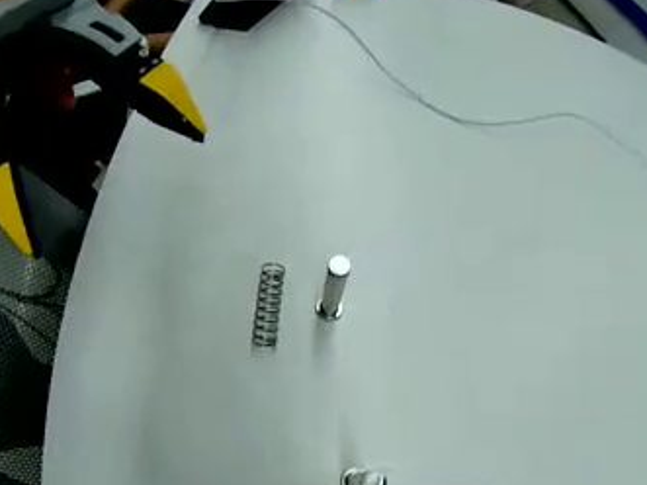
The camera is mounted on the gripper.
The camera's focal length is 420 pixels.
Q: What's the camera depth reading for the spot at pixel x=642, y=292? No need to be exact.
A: around 298 millimeters
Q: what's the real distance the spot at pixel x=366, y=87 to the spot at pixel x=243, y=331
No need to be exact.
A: around 270 millimeters
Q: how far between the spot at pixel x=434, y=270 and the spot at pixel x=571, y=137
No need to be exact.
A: around 270 millimeters
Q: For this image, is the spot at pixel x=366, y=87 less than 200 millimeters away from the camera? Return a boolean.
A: false
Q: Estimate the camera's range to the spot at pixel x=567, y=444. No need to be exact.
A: around 222 millimeters
